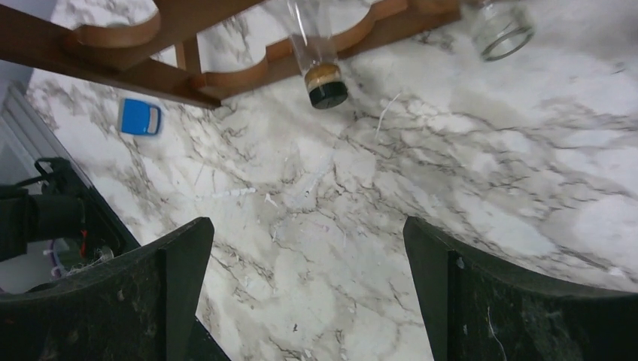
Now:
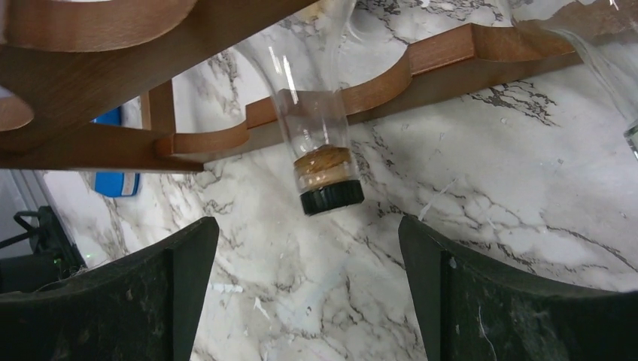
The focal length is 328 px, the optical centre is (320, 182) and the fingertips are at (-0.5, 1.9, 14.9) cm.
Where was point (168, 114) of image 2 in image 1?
[196, 61]
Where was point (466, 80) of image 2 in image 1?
[406, 26]
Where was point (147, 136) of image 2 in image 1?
[184, 74]
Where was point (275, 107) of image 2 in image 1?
[291, 43]
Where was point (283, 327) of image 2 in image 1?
[288, 210]
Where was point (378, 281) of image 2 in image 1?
[355, 163]
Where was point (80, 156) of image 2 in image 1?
[147, 81]
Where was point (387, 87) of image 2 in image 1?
[359, 31]
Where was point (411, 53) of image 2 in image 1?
[373, 8]
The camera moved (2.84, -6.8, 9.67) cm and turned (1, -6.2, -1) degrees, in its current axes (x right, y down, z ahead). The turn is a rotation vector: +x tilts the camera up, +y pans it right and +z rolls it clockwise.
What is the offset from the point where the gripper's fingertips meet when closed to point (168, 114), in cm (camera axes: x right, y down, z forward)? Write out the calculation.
Match in image 1: (196, 61)
Lens distortion: small
Without the rotation = (196, 61) rotated by (-1, 6.2, 1) degrees = (238, 70)
Disparity in x = 238 - 168 = 70 px
Pixels from centre = 238 - 320 = -82 px
Depth = (focal length · move right - pixels from centre · move ahead) / disparity = (328 · 2.84 - (-82) · 9.67) / 70 = (931.52 - (-792.94)) / 70 = 1724.46 / 70 = 24.6 cm
Right of the camera = (x - centre x) · depth / focal length = (168 - 320) · 24.6 / 328 = -11.4 cm
Down from the camera = (y - centre y) · depth / focal length = (114 - 182) · 24.6 / 328 = -5.1 cm
Offset = (right, down, depth) - fingertips = (-11.4, -5.1, 24.6) - (-0.5, 1.9, 14.9) = (-10.9, -7.0, 9.7) cm
Would the fingertips close on that exact spot? no
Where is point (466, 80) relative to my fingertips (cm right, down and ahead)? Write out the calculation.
Match in image 1: (406, 26)
Lens distortion: small
Without the rotation = (406, 26) rotated by (-1, 6.2, 1) degrees = (447, 29)
Disparity in y = 29 - 80 = -51 px
Pixels from centre = 29 - 182 = -153 px
Depth = (focal length · move down - pixels from centre · move ahead) / disparity = (328 · (-6.8) - (-153) · 9.67) / (-51) = (-2230.4 - (-1479.51)) / (-51) = -750.89 / (-51) = 14.7 cm
Right of the camera = (x - centre x) · depth / focal length = (466 - 320) · 14.7 / 328 = 6.5 cm
Down from the camera = (y - centre y) · depth / focal length = (80 - 182) · 14.7 / 328 = -4.6 cm
Offset = (right, down, depth) - fingertips = (6.5, -4.6, 14.7) - (-0.5, 1.9, 14.9) = (7.0, -6.5, -0.2) cm
Would the fingertips close on that exact spot? no
